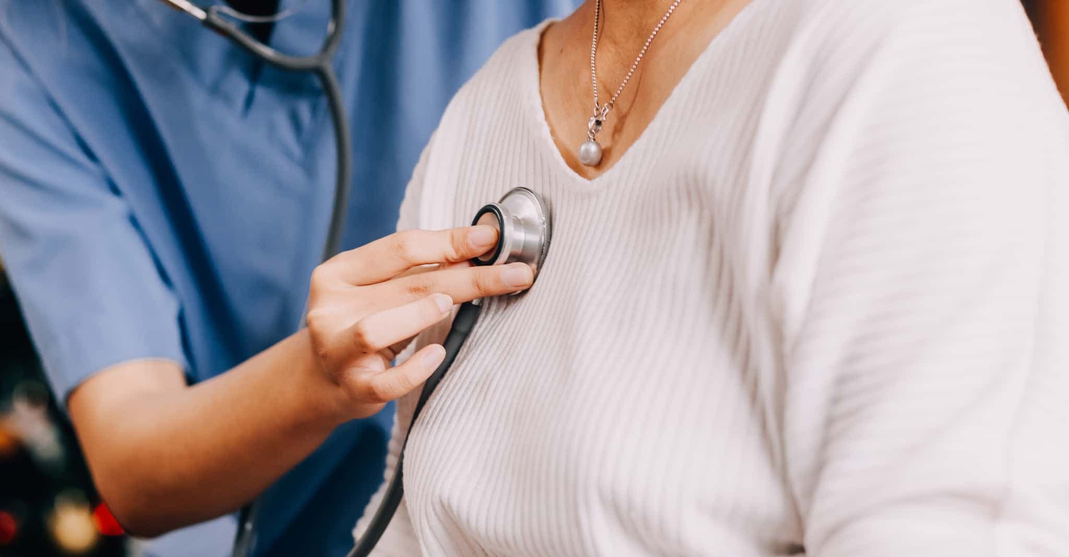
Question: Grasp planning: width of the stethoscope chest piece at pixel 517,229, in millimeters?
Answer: 39 mm

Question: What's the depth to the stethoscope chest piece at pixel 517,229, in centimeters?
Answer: 47.6 cm

